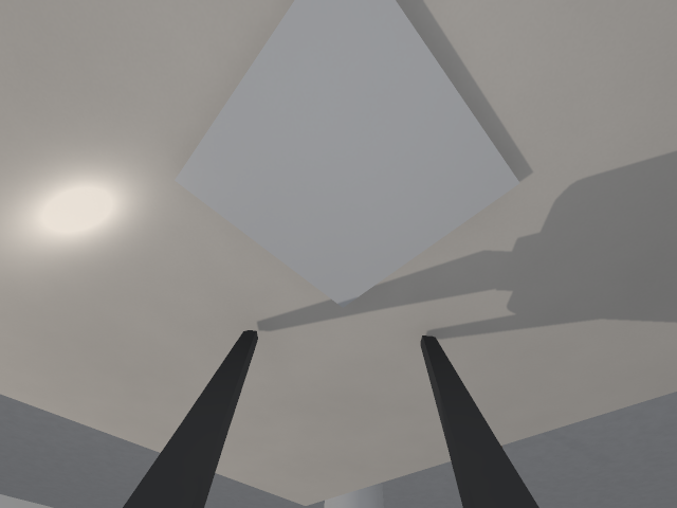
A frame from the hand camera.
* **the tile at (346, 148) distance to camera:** 7.6 cm
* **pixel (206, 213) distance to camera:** 9.3 cm
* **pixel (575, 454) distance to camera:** 169.4 cm
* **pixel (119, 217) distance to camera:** 9.5 cm
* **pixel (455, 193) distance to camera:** 8.2 cm
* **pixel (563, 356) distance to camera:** 12.5 cm
